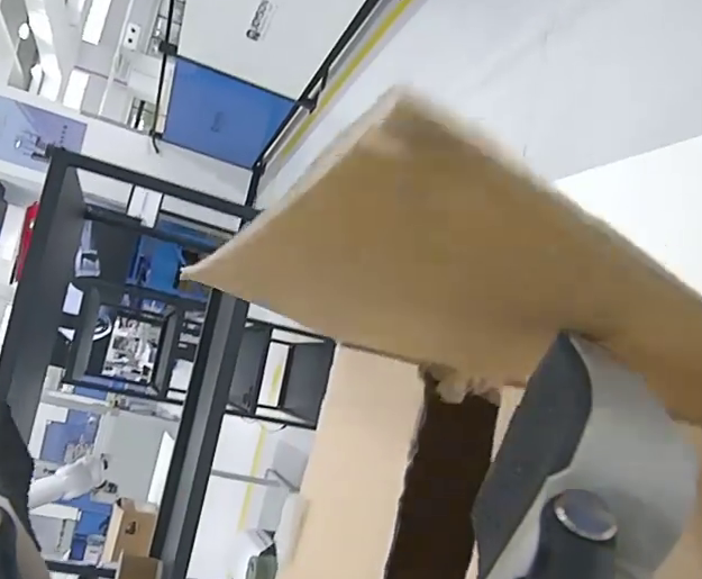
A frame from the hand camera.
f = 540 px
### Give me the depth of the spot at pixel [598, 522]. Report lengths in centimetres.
7.3

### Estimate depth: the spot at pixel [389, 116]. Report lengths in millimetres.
67

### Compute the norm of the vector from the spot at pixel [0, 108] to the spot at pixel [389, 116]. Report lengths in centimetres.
367.8

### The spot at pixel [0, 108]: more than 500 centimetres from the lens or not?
no

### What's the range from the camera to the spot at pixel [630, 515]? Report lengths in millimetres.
78

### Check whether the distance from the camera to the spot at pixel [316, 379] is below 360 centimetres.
yes

